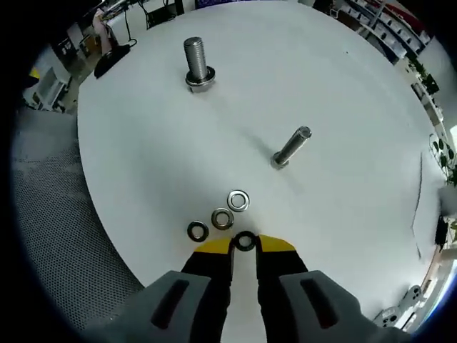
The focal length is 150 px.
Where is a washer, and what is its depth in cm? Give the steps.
Position in the image: (233, 193)
Edge pixels: (227, 201), (249, 201)
Span in pixels = 249 − 227 = 22 px
True span ≈ 1.9 cm
Depth = focal length × true span / span in pixels = 150 × 1.9 / 22 = 13.0 cm
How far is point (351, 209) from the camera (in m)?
0.130
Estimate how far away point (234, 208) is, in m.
0.128
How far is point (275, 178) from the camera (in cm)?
13.6
